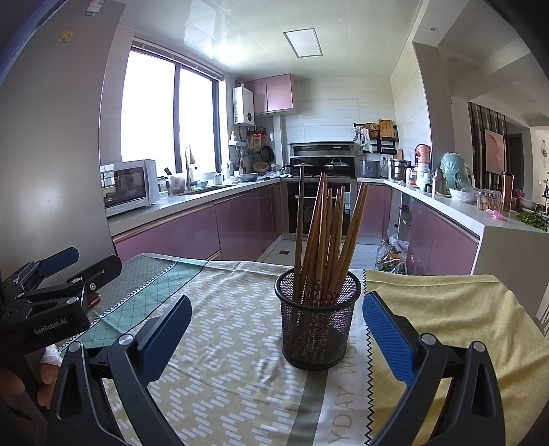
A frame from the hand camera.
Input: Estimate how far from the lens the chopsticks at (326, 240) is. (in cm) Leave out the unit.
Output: 24.9
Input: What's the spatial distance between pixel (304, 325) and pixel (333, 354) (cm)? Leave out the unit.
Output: 6.2
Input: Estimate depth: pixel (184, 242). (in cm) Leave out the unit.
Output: 103.1
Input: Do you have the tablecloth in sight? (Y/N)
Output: Y
